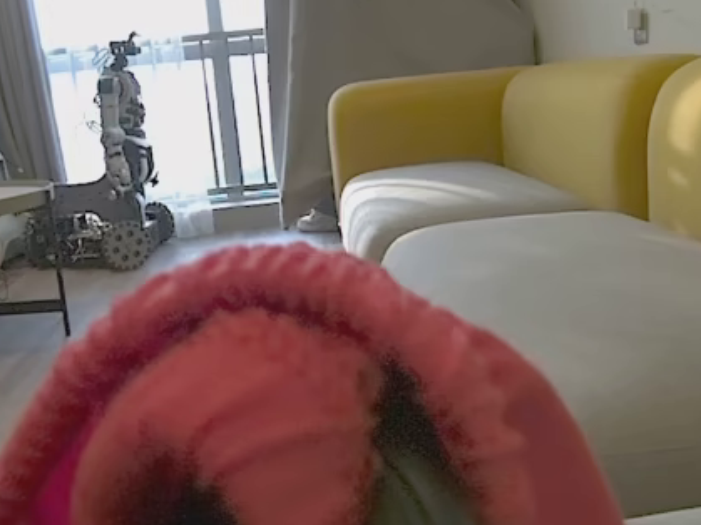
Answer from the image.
more distant: pixel [693, 20] or pixel [20, 121] - pixel [20, 121]
point-to-point distance pixel [693, 20]–pixel [474, 106] - 0.89 m
pixel [474, 106] depth value - 2.88 m
pixel [596, 199] depth from viewpoint - 1.98 m
